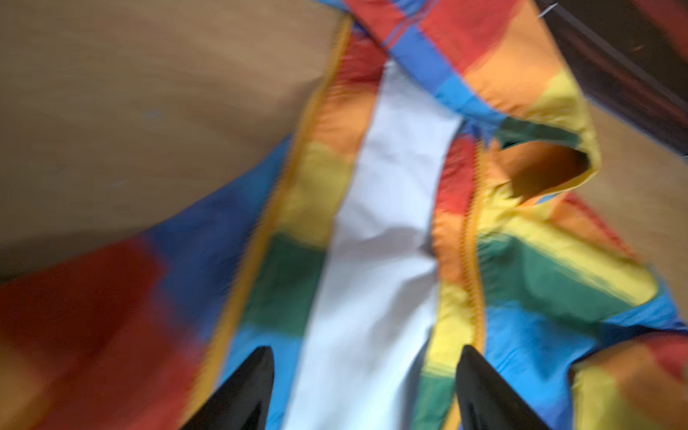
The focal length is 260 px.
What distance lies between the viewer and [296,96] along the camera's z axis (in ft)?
0.631

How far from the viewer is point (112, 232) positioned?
0.143 metres

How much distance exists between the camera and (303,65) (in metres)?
0.198

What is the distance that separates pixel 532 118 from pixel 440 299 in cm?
15.7

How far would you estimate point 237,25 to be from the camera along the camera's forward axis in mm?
186

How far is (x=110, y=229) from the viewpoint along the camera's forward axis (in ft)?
0.470

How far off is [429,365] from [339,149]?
14.2 centimetres

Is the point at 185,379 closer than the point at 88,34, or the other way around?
the point at 185,379

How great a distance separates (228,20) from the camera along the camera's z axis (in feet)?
0.606

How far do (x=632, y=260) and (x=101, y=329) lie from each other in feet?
1.316

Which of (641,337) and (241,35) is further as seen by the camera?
(641,337)

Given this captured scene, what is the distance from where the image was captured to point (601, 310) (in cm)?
21.5

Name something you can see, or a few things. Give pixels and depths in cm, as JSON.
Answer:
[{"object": "yellow zipper", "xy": [472, 235], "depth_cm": 19.9}]

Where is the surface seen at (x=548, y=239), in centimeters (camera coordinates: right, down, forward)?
(17.9, 2.0, 21.2)

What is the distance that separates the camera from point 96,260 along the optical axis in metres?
0.137

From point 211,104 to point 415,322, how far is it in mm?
183

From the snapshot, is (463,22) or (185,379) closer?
(185,379)

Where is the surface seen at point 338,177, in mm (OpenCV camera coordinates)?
(-3, -24, 174)
